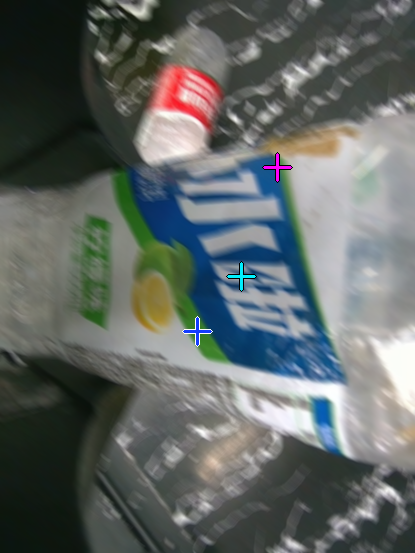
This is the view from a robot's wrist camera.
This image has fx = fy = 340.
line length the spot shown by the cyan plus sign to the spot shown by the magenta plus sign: 0.8 inches
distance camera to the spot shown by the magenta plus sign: 2.3 inches
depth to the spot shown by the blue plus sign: 2.6 inches
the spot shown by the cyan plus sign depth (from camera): 2.4 inches
